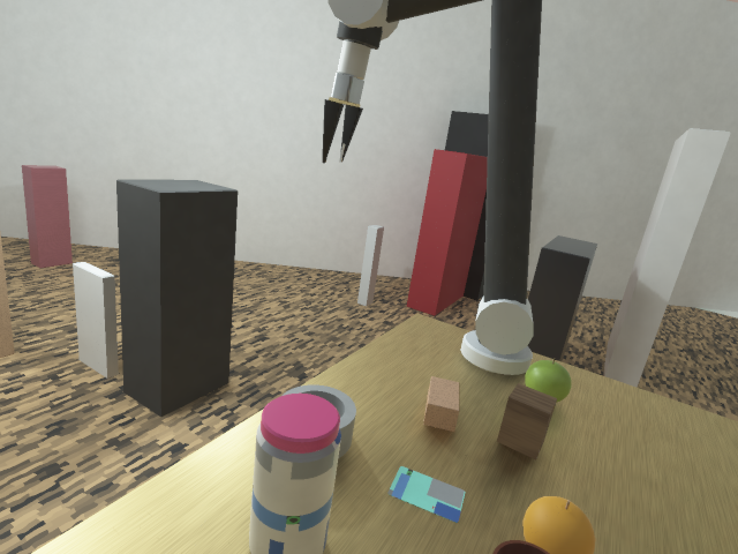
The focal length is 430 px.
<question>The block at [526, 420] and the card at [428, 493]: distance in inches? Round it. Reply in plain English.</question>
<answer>Straight-line distance, the block at [526, 420] to the card at [428, 493]: 7 inches.</answer>
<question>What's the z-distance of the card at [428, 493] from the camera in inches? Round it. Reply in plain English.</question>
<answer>Along the camera's viewing axis, the card at [428, 493] is 21 inches out.</answer>
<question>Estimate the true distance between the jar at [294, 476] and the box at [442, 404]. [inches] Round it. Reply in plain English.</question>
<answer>Taking depth into account, the jar at [294, 476] and the box at [442, 404] are 13 inches apart.</answer>
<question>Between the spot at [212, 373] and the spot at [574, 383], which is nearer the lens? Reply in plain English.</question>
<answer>Between the spot at [574, 383] and the spot at [212, 373], the lens is nearest to the spot at [574, 383].</answer>
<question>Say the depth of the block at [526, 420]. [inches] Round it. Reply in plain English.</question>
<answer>The block at [526, 420] sits 24 inches from the camera.</answer>
